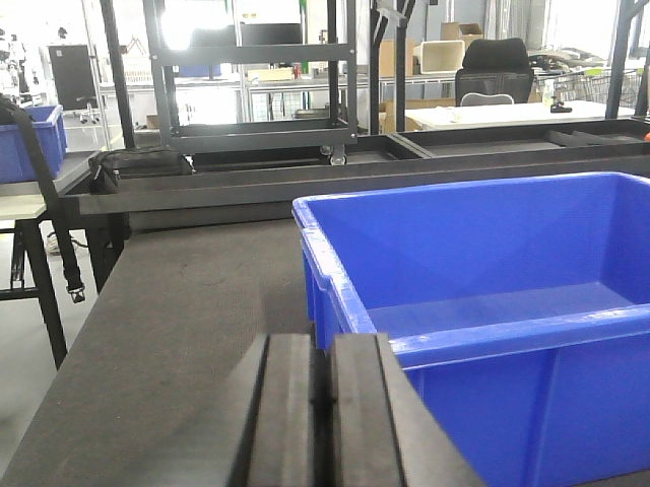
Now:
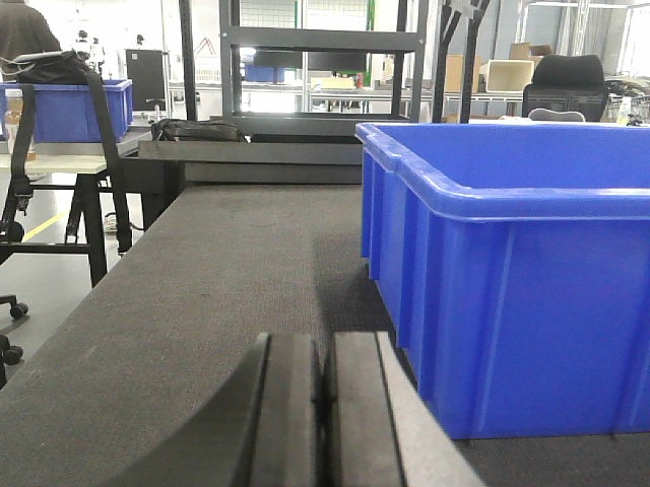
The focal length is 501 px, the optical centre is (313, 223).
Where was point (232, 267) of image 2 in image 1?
[187, 342]
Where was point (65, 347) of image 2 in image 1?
[37, 464]
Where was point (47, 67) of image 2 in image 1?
out of view
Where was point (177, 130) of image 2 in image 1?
[116, 163]
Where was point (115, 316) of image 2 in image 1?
[80, 419]
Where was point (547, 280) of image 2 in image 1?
[460, 399]
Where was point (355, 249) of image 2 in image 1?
[303, 304]
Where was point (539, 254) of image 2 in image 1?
[451, 382]
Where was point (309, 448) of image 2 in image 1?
on the gripper
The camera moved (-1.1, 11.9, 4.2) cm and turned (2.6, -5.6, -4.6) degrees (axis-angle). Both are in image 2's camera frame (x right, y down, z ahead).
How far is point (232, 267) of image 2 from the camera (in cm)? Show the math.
In image 1: (187, 342)
Lens distortion: small
Corrected for the turn = (187, 342) rotated by (-2.6, 5.6, 4.6) degrees = (227, 355)
Disparity in y = 355 - 267 = 88 px
Pixels from centre = 355 - 223 = 132 px
Depth = (focal length * move down - pixels from centre * move ahead) / disparity = (501 * 11.9 - 132 * 4.2) / 88 = (5961.9 - 554.4) / 88 = 5407.5 / 88 = 61.4 cm
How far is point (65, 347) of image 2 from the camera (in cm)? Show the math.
In image 1: (37, 464)
Lens distortion: small
Corrected for the turn = (37, 464) rotated by (-2.6, 5.6, 4.6) degrees = (74, 459)
Disparity in y = 459 - 347 = 112 px
Pixels from centre = 459 - 223 = 236 px
Depth = (focal length * move down - pixels from centre * move ahead) / disparity = (501 * 11.9 - 236 * 4.2) / 112 = (5961.9 - 991.2) / 112 = 4970.7 / 112 = 44.4 cm
